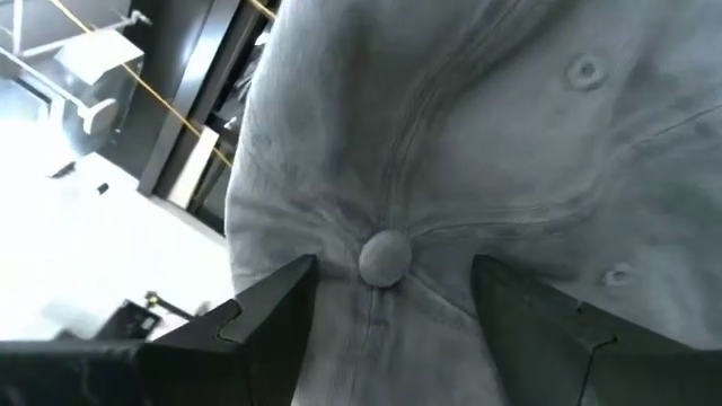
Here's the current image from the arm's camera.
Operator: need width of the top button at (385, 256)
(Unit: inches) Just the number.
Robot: 0.6
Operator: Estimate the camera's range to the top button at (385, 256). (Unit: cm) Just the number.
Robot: 10.2
